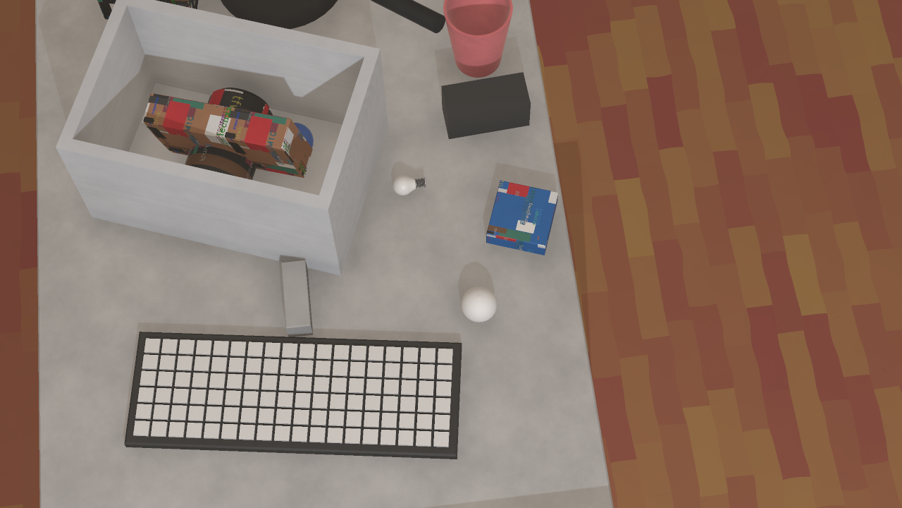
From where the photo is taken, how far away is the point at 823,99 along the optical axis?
260.4 cm

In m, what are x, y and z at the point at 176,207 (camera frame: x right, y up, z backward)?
(-0.301, 0.051, -1.699)

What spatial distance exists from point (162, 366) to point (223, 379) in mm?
69

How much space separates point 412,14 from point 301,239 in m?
0.291

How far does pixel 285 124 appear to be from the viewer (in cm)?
168.2

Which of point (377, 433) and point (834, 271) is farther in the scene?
point (834, 271)

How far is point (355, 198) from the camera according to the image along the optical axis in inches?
68.36

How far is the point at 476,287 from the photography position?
1.712m

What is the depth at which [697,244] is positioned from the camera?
249.7 cm

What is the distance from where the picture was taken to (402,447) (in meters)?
1.657

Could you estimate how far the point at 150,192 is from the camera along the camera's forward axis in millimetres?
1680

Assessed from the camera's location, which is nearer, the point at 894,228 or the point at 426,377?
the point at 426,377

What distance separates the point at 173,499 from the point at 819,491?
1.089 m

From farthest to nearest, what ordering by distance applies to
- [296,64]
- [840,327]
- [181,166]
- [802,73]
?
[802,73], [840,327], [296,64], [181,166]

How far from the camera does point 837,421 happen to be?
237.1 cm

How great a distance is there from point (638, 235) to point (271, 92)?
2.894 feet

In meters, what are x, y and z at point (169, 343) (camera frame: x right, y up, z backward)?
(-0.310, -0.099, -1.707)
